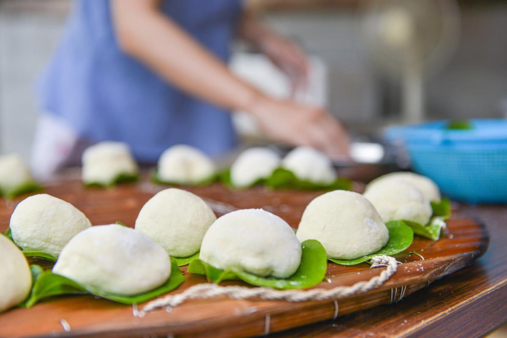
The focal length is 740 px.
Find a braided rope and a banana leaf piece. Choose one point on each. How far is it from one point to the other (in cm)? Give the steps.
Braided rope: pixel (278, 294), depth ≈ 45.6 cm
Banana leaf piece: pixel (295, 281), depth ≈ 48.4 cm
Difference across the image ≈ 1.3 cm
Depth difference = 48.4 - 45.6 = 2.8 cm
Straight-line distance = √(difference across the image² + depth difference²) = √(1.3² + 2.8²) = 3.1 cm
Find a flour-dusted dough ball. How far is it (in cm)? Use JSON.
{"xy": [114, 260], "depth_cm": 46.8}
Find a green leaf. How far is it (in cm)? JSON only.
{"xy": [75, 287], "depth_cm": 46.4}
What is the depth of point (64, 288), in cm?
46.2
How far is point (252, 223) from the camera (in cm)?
50.2
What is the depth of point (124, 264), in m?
0.47
